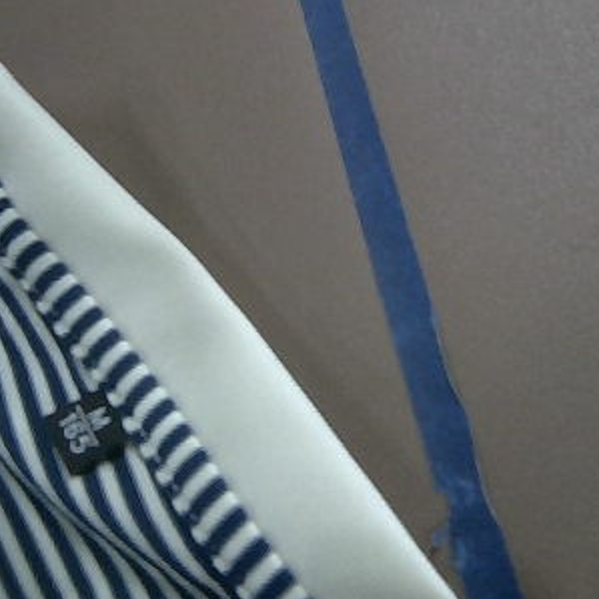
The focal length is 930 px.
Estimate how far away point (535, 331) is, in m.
0.19
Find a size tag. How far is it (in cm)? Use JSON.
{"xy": [89, 433], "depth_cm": 18.4}
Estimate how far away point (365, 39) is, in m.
0.22
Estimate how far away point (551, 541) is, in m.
0.17
